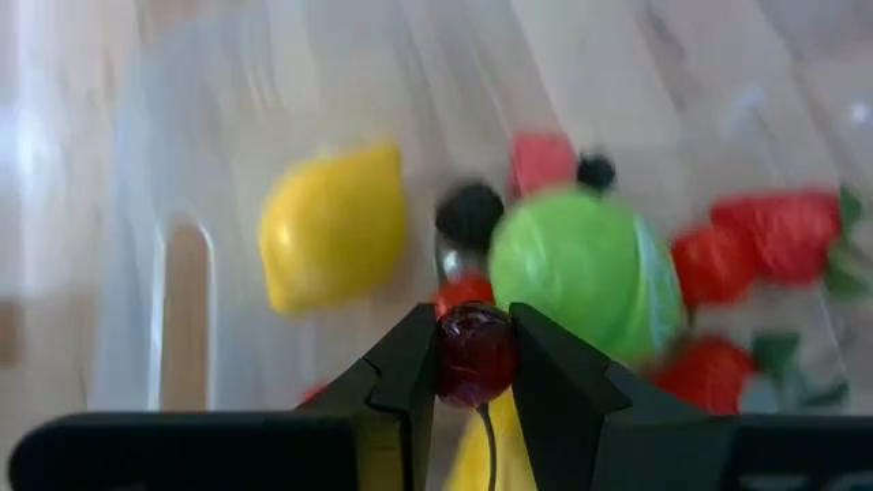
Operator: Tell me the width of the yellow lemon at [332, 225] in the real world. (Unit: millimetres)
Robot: Somewhere near 44 mm.
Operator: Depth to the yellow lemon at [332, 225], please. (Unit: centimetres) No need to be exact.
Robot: The depth is 12 cm.
